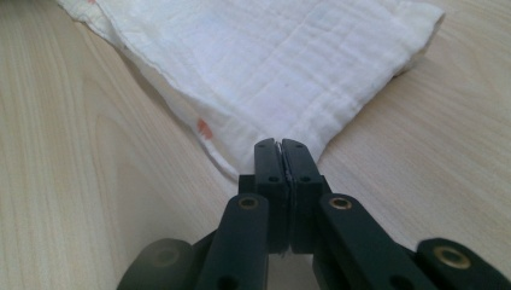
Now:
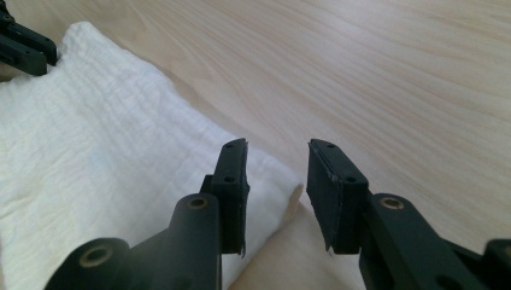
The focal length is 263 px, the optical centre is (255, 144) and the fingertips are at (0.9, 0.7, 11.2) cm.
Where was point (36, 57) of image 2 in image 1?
out of view
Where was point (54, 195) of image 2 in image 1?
[175, 40]
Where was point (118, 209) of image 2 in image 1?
[239, 59]
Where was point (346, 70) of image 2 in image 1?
out of view
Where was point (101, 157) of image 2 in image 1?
[215, 18]
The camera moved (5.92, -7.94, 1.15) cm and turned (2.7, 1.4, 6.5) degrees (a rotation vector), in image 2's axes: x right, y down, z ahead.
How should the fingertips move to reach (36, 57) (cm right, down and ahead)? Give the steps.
In image 1: out of view, so can't triangulate
Estimated depth ≈ 22.2 cm
Right of the camera = (x - centre x) × depth / focal length = (36 - 255) × 22.2 / 263 = -18.5 cm
Down from the camera = (y - centre y) × depth / focal length = (57 - 144) × 22.2 / 263 = -7.3 cm
Offset = (right, down, depth) - fingertips = (-18.5, -7.3, 22.2) - (0.9, 0.7, 11.2) = (-19.4, -8.0, 11.0) cm
Between the fingers? no
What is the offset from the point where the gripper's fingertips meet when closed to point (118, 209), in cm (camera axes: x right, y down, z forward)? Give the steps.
In image 1: (239, 59)
Lens distortion: small
Corrected for the turn = (239, 59) rotated by (-2.7, -1.4, -6.5) degrees = (224, 75)
Shift in y = 75 - 209 = -134 px
Pixels from centre = 75 - 144 = -69 px
Depth = (focal length × move down - pixels from centre × move ahead) / shift = (263 × (-7.94) - (-69) × 1.15) / (-134) = (-2088.22 - (-79.35)) / (-134) = -2008.87 / (-134) = 15.0 cm
Right of the camera = (x - centre x) × depth / focal length = (118 - 255) × 15.0 / 263 = -7.8 cm
Down from the camera = (y - centre y) × depth / focal length = (209 - 144) × 15.0 / 263 = 3.7 cm
Offset = (right, down, depth) - fingertips = (-7.8, 3.7, 15.0) - (0.9, 0.7, 11.2) = (-8.7, 3.0, 3.8) cm
Between the fingers? no
